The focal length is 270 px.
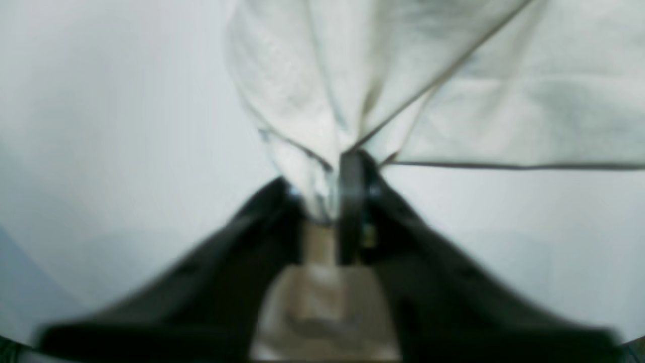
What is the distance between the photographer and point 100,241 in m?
0.15

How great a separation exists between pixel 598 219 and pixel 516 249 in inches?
1.56

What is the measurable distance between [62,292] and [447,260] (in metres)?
0.22

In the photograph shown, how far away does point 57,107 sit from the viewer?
127mm

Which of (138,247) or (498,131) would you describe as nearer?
(498,131)

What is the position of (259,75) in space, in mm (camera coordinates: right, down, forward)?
(-28, -43, 110)

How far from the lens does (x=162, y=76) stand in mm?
120

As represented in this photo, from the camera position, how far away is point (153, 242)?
0.491ft

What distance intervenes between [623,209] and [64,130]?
0.27 meters

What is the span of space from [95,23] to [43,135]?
0.207 ft

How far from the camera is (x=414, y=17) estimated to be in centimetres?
10.2

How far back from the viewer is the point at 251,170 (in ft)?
0.44

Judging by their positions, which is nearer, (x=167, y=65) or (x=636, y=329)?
(x=167, y=65)

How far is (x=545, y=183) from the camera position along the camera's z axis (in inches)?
4.96

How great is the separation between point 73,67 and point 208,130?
65mm

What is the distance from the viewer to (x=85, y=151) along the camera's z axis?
0.13 metres

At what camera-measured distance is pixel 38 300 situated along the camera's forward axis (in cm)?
16.9

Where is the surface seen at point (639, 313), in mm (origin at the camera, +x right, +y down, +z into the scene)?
(173, 72, 147)

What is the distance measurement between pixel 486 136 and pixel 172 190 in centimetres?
14.9

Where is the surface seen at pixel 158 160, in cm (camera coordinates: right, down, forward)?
(-8.3, -1.2, 13.3)
